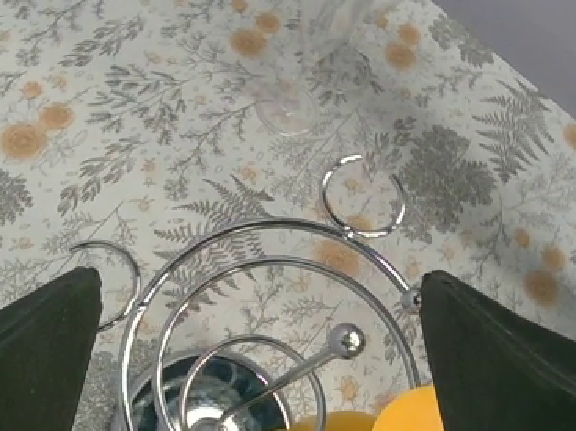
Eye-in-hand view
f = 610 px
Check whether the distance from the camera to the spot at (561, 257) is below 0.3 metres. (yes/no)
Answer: no
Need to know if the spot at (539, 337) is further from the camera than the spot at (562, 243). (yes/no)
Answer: no
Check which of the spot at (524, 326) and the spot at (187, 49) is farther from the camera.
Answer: the spot at (187, 49)
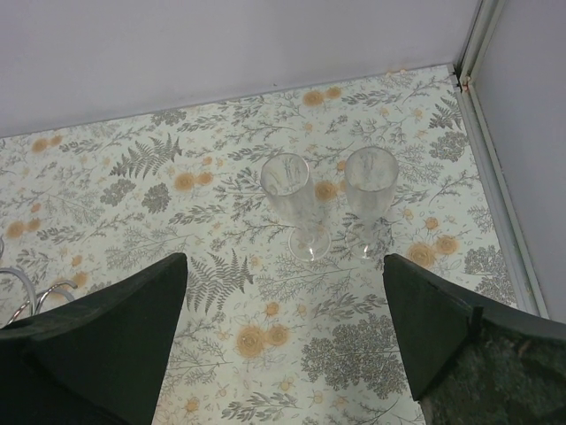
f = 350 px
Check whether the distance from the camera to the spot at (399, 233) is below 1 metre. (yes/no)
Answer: yes
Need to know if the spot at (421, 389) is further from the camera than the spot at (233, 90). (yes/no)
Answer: no
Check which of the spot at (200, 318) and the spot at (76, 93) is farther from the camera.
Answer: the spot at (76, 93)
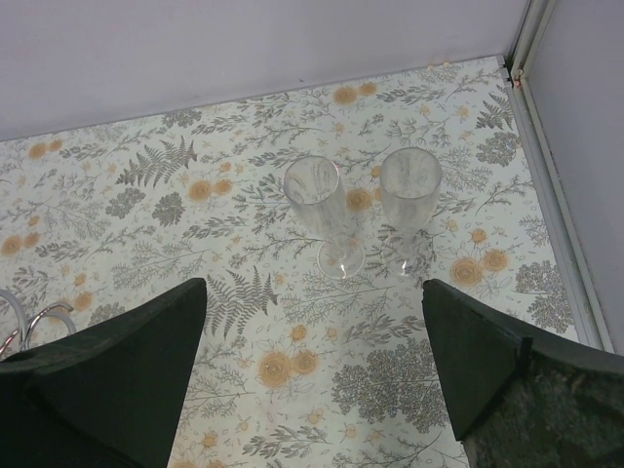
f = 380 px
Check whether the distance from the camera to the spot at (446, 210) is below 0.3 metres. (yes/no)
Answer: no
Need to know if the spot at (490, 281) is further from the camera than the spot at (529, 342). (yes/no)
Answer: yes
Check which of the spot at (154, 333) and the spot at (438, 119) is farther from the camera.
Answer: the spot at (438, 119)
